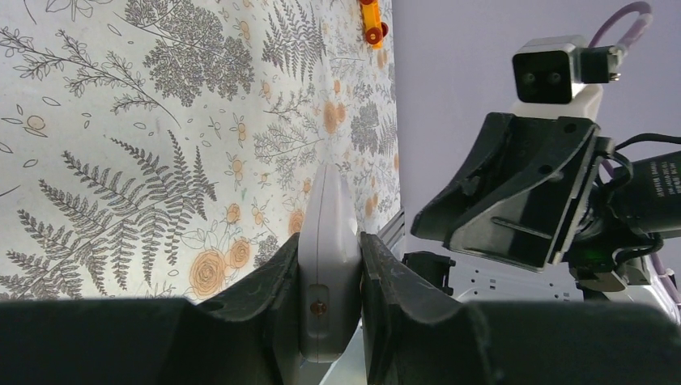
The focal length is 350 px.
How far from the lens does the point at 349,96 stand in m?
0.565

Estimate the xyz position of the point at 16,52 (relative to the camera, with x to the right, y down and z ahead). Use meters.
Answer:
(-0.161, -0.070, 0.173)

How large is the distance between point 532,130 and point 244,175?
0.245 meters

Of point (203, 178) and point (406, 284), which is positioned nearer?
point (406, 284)

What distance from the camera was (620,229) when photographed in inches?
11.63

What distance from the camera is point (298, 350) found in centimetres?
10.8

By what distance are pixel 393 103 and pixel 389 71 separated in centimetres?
7.1

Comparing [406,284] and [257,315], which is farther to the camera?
[406,284]

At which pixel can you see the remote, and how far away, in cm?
(328, 257), 10.8 cm

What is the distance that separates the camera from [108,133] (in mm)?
214

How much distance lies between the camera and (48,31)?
0.186 metres

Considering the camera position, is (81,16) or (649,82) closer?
(81,16)

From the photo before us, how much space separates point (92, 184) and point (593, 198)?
0.351 metres

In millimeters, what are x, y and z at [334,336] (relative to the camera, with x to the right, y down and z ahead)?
(-2, 45, 109)

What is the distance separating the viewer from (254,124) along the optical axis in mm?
346

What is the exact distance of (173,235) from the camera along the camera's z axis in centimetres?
25.9

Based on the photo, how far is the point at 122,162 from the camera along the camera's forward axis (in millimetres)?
223

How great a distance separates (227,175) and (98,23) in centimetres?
14.1
